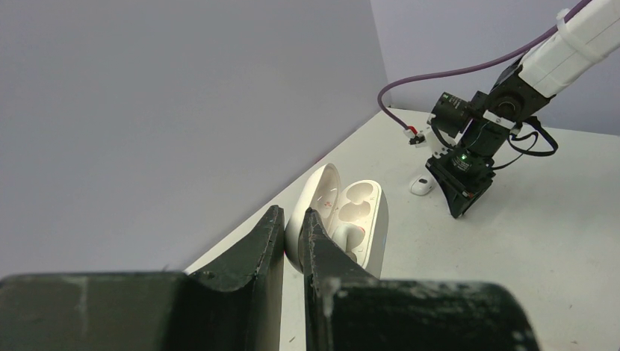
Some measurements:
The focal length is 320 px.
<question>Which is the more distant of point (379, 111) and point (570, 334)?</question>
<answer>Point (379, 111)</answer>
<question>How do point (237, 135) and point (195, 67) compare, which is closer to the camera?</question>
<answer>Point (195, 67)</answer>
<question>Looking at this photo, what's the depth of point (54, 221) in metres? A rough figure will do.</question>
<answer>0.59 m</answer>
<question>Report the depth value at point (160, 160). In metres, please. A rough figure will do.</question>
<answer>0.68 m</answer>
